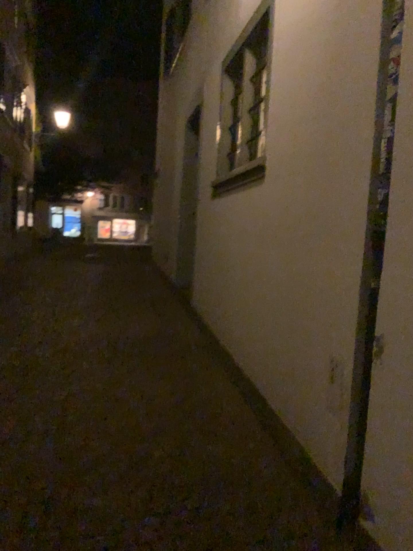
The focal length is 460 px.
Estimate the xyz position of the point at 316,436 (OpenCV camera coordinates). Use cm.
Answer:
(58, 87, 240)

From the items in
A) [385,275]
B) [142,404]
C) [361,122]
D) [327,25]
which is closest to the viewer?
[385,275]

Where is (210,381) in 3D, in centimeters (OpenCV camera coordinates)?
(5, 99, 412)

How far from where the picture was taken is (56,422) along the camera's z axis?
3.28 meters

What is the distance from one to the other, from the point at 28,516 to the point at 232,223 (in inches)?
112

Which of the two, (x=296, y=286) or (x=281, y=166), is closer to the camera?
(x=296, y=286)

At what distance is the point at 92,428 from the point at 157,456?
59 cm

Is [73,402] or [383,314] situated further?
[73,402]

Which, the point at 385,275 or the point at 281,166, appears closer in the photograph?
the point at 385,275

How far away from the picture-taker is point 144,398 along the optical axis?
370cm

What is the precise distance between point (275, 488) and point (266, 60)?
2927 millimetres

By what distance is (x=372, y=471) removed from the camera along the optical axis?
190cm

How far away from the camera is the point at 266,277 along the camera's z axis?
10.6ft

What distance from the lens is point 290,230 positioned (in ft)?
9.45

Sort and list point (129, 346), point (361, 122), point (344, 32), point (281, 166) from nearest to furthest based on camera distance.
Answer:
point (361, 122) < point (344, 32) < point (281, 166) < point (129, 346)

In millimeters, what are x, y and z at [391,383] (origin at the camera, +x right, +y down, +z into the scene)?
(725, 443, 1803)

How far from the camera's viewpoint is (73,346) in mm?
4895

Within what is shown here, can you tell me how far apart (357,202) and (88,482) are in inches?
81.5

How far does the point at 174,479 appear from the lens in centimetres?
262

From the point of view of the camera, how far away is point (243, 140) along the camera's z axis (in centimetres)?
428

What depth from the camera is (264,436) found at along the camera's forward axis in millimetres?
3139

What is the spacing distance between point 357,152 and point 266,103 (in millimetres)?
1460

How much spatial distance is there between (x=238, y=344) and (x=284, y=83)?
2.06 metres
